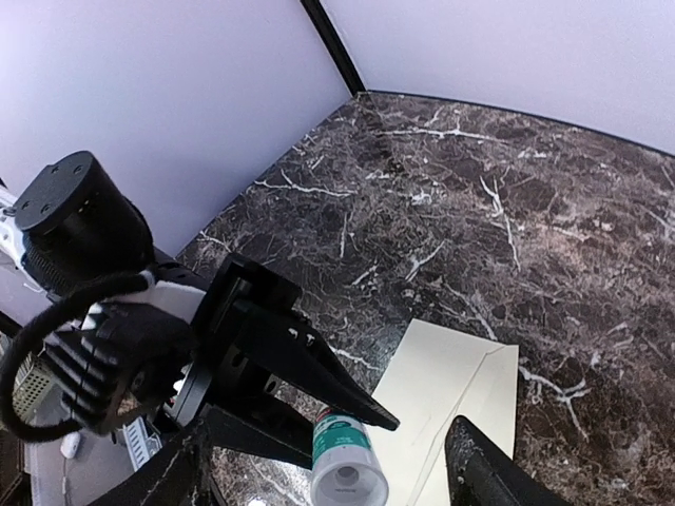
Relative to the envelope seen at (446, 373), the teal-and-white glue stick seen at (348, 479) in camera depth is closer.
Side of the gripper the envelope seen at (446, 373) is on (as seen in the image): right
